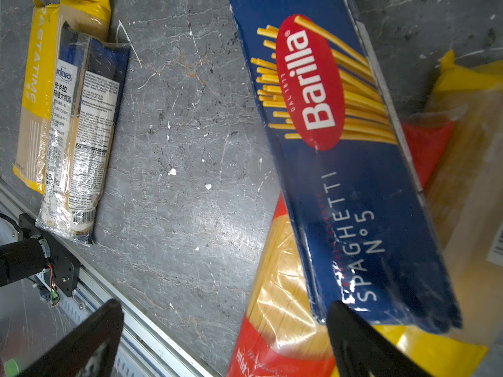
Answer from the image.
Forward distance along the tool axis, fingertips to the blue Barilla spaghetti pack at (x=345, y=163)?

Approximately 5.2 centimeters.

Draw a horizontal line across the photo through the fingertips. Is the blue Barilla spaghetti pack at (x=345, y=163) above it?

Yes.

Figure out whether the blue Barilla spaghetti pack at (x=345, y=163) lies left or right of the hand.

Right.

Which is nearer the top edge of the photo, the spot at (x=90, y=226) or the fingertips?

The spot at (x=90, y=226).

